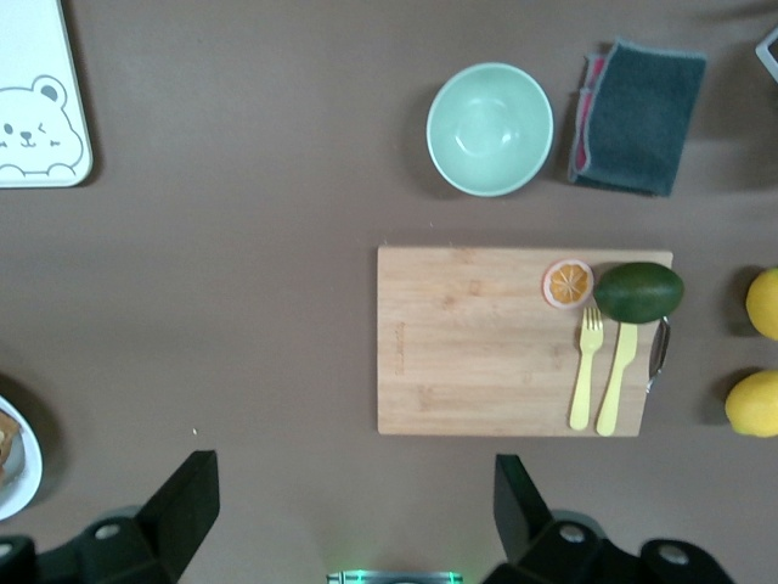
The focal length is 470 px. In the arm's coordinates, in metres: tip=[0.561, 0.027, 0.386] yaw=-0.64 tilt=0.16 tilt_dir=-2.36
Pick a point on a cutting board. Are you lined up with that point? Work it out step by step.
Cutting board: at (479, 355)
Going straight down, the gripper lands at: (386, 257)
Offset right in the picture ~ 0.108 m
Offset up in the picture ~ -0.120 m
Picture right, in the arm's axes = (cos(yaw), sin(yaw)) = (cos(-0.64), sin(-0.64)) = (0.802, -0.597)
Picture up, in the arm's axes = (-sin(yaw), cos(yaw)) = (0.597, 0.802)
Move = offset right * picture right + offset up * picture up = 0.108 * (0.802, -0.597) + (-0.120) * (0.597, 0.802) = (0.015, -0.161) m
Target = tip + move = (0.561, 0.027) + (0.015, -0.161) = (0.576, -0.134) m
Distance to move = sqrt(0.015**2 + (-0.161)**2) = 0.162 m
Lined up (within 0.02 m)? 0.162 >= 0.02, so no
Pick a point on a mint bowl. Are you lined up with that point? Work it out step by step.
Mint bowl: at (490, 121)
Going straight down, the gripper lands at: (386, 257)
Offset right in the picture ~ 0.109 m
Offset up in the picture ~ 0.143 m
Picture right, in the arm's axes = (cos(yaw), sin(yaw)) = (cos(-0.64), sin(-0.64)) = (0.802, -0.597)
Picture up, in the arm's axes = (-sin(yaw), cos(yaw)) = (0.597, 0.802)
Move = offset right * picture right + offset up * picture up = 0.109 * (0.802, -0.597) + 0.143 * (0.597, 0.802) = (0.173, 0.050) m
Target = tip + move = (0.561, 0.027) + (0.173, 0.050) = (0.734, 0.077) m
Distance to move = sqrt(0.173**2 + 0.050**2) = 0.180 m
Lined up (within 0.02 m)? 0.180 >= 0.02, so no
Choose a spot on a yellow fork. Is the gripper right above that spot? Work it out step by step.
Yellow fork: at (592, 335)
Going straight down, the gripper lands at: (386, 257)
Offset right in the picture ~ 0.236 m
Offset up in the picture ~ -0.091 m
Picture right, in the arm's axes = (cos(yaw), sin(yaw)) = (cos(-0.64), sin(-0.64)) = (0.802, -0.597)
Picture up, in the arm's axes = (-sin(yaw), cos(yaw)) = (0.597, 0.802)
Move = offset right * picture right + offset up * picture up = 0.236 * (0.802, -0.597) + (-0.091) * (0.597, 0.802) = (0.135, -0.214) m
Target = tip + move = (0.561, 0.027) + (0.135, -0.214) = (0.696, -0.187) m
Distance to move = sqrt(0.135**2 + (-0.214)**2) = 0.253 m
Lined up (within 0.02 m)? 0.253 >= 0.02, so no
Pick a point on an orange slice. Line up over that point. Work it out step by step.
Orange slice: at (568, 280)
Going straight down, the gripper lands at: (386, 257)
Offset right in the picture ~ 0.203 m
Offset up in the picture ~ -0.027 m
Picture right, in the arm's axes = (cos(yaw), sin(yaw)) = (cos(-0.64), sin(-0.64)) = (0.802, -0.597)
Picture up, in the arm's axes = (-sin(yaw), cos(yaw)) = (0.597, 0.802)
Move = offset right * picture right + offset up * picture up = 0.203 * (0.802, -0.597) + (-0.027) * (0.597, 0.802) = (0.147, -0.143) m
Target = tip + move = (0.561, 0.027) + (0.147, -0.143) = (0.708, -0.116) m
Distance to move = sqrt(0.147**2 + (-0.143)**2) = 0.205 m
Lined up already (within 0.02 m)? 0.205 >= 0.02, so no
